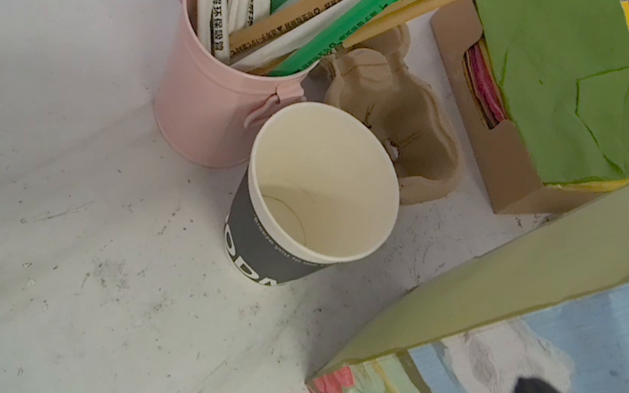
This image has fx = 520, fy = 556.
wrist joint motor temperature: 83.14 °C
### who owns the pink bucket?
Can't tell from the photo

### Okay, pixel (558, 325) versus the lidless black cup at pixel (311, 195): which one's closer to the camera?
pixel (558, 325)

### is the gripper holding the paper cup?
No, nothing is gripping it

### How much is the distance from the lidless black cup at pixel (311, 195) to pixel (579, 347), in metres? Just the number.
0.208

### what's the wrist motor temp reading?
The wrist joint motor temperature reads 83.14 °C.

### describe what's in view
An empty dark paper cup with a white interior stands on a marked white surface, near a pink bucket of wrapped sticks or straws, a piece of molded cardboard, a cardboard box with green paper, and a painted panel or box.

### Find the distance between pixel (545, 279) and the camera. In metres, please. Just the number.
0.211

